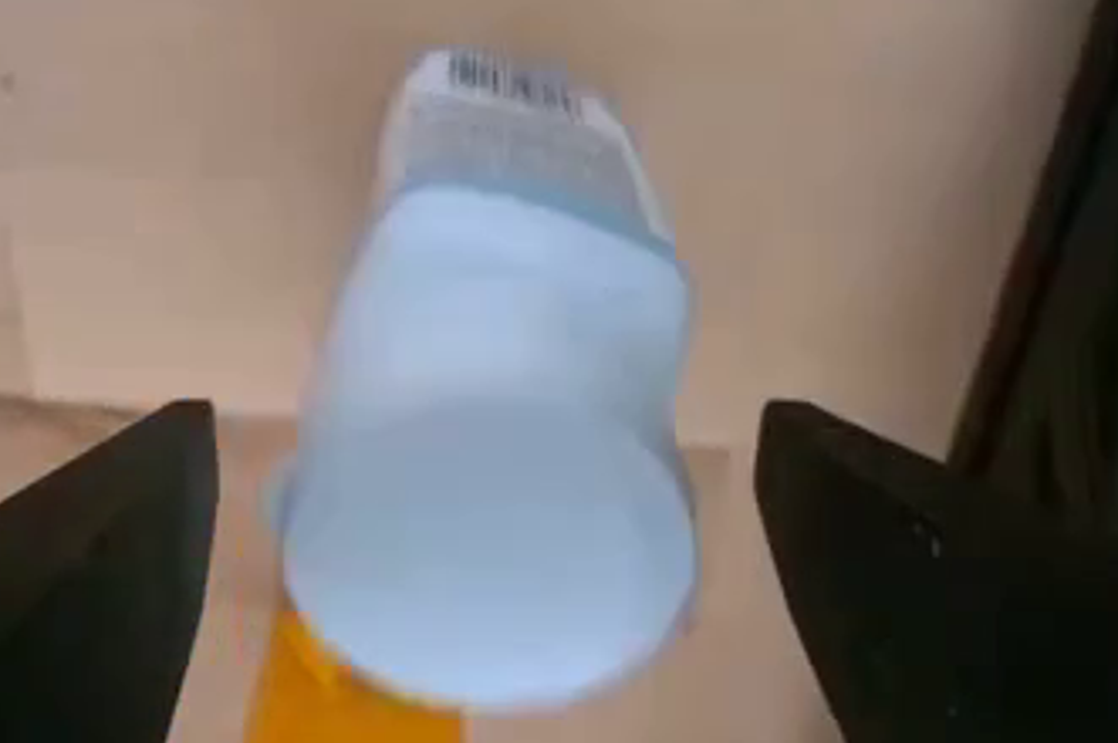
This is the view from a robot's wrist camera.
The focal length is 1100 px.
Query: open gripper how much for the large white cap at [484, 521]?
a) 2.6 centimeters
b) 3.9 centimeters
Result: b) 3.9 centimeters
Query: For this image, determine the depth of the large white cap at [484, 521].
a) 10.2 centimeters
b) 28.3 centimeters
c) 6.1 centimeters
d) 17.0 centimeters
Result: a) 10.2 centimeters
